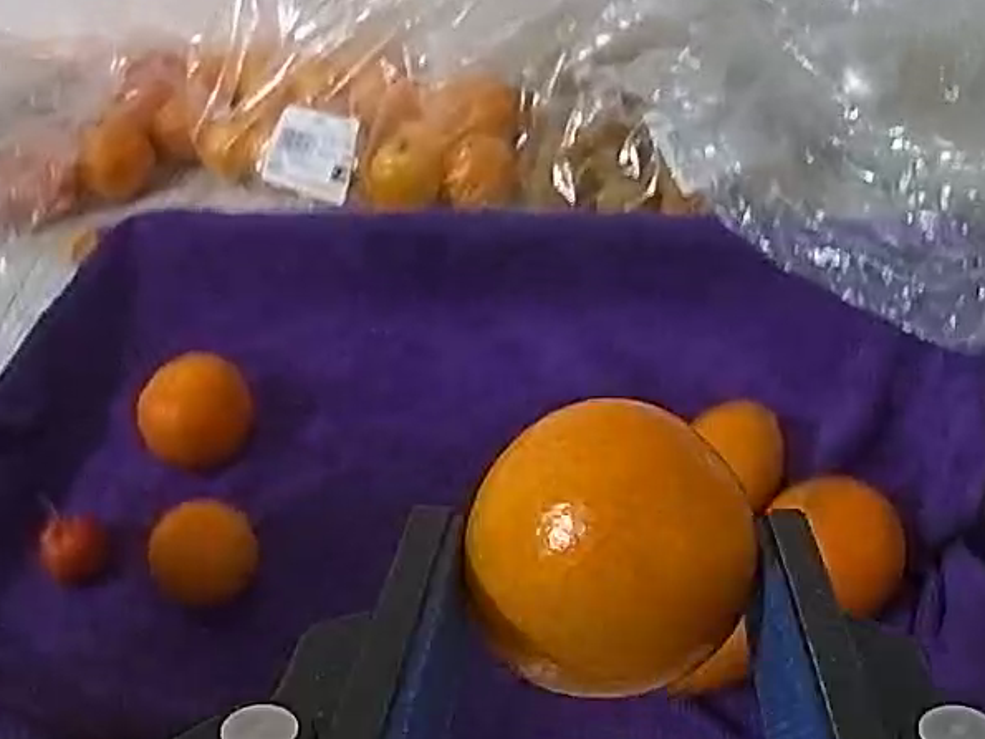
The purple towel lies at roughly 369 mm from the camera.
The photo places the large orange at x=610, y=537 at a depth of 106 mm.
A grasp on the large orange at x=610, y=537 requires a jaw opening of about 32 mm.
